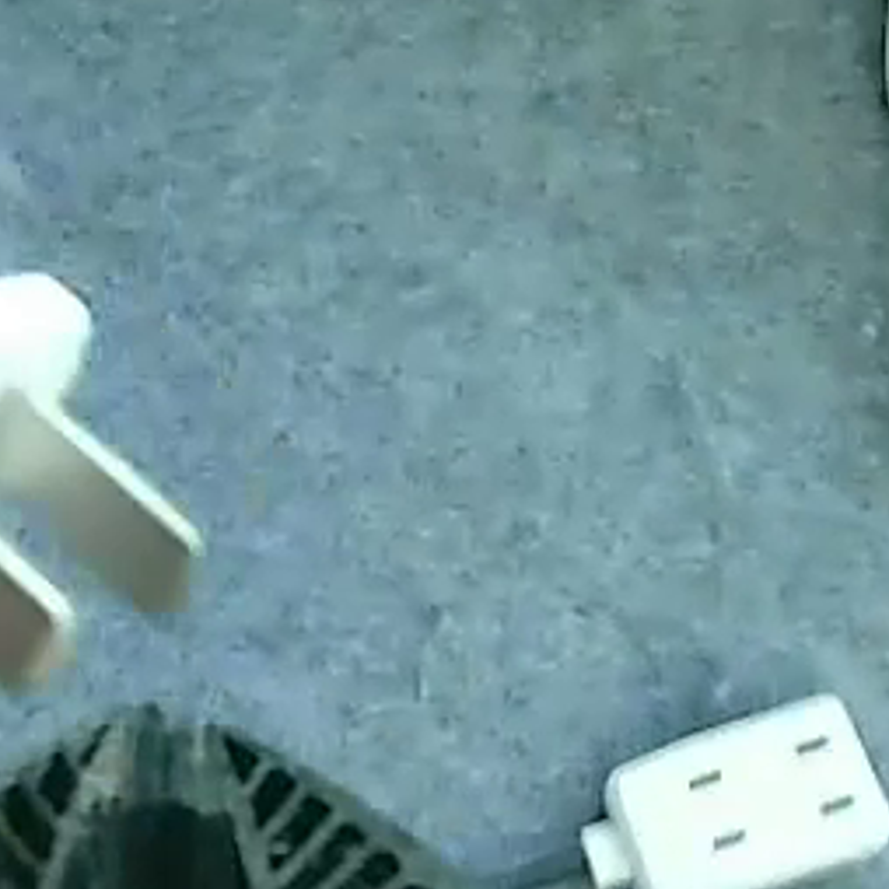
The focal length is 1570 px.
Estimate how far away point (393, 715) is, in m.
0.337
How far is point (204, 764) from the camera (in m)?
0.117
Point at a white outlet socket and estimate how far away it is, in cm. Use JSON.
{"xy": [740, 806], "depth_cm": 30.6}
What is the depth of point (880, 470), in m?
0.345
